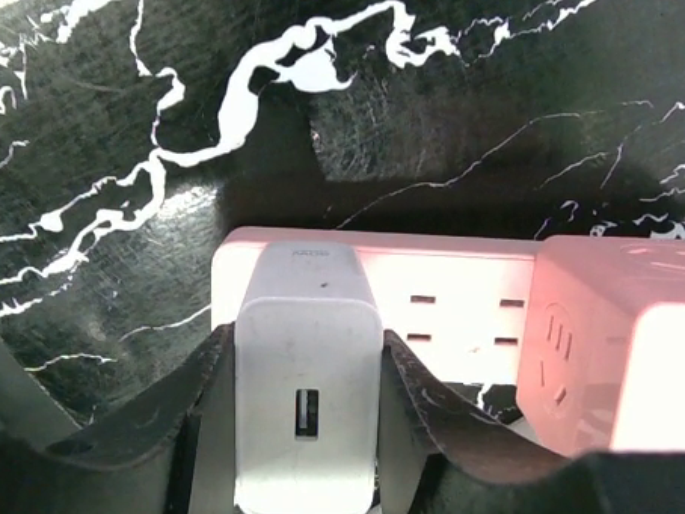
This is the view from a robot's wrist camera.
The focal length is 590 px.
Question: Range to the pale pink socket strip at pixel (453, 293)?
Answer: That's 19.0 cm.

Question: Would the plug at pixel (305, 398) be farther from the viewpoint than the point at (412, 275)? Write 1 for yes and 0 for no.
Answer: 0

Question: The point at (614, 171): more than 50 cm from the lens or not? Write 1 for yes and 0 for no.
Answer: 0

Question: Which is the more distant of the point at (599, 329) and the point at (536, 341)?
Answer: The point at (536, 341) is farther.

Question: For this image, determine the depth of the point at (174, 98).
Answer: It's about 17.8 cm away.

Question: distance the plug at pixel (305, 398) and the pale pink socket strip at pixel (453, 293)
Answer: About 7.8 cm, straight-line.

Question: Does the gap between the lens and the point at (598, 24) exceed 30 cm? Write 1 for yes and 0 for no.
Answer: 0

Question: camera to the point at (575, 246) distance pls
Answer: 17.8 cm or so.

